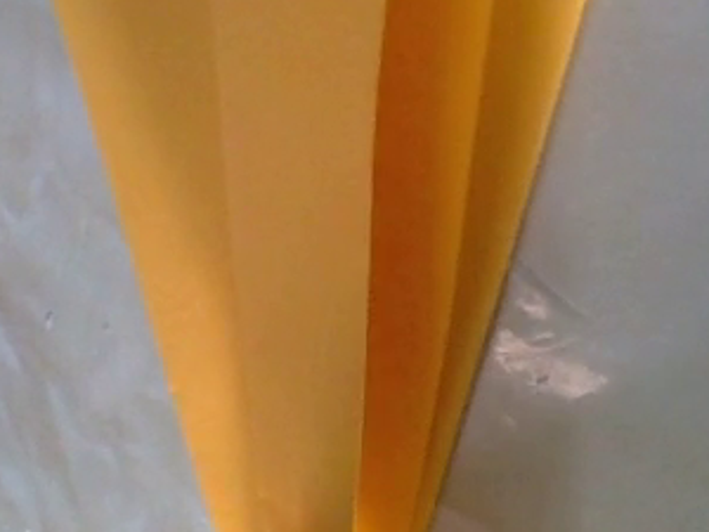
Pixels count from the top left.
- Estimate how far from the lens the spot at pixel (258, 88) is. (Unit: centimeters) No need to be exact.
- 10 cm
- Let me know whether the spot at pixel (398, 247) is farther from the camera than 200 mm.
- no
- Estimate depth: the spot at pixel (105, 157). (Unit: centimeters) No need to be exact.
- 12 cm
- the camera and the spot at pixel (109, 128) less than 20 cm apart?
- yes
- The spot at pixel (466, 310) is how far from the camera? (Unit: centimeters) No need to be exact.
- 8 cm
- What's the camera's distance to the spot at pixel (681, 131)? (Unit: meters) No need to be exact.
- 0.07 m
